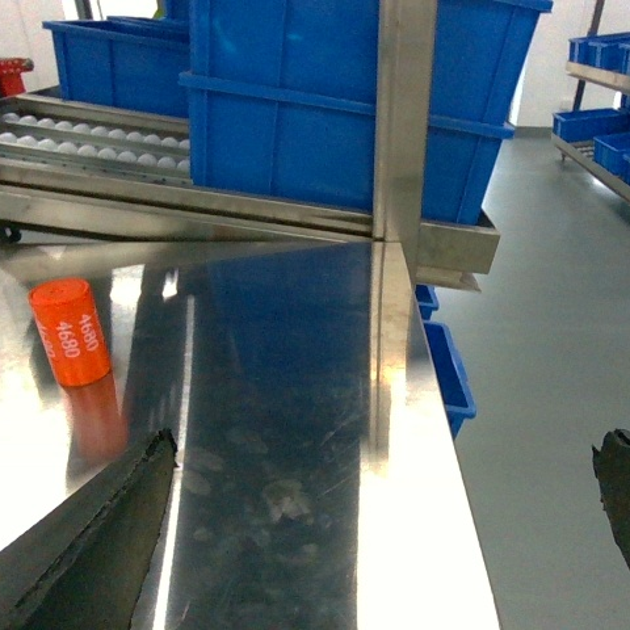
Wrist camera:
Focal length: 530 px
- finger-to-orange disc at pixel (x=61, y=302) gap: 389 millimetres
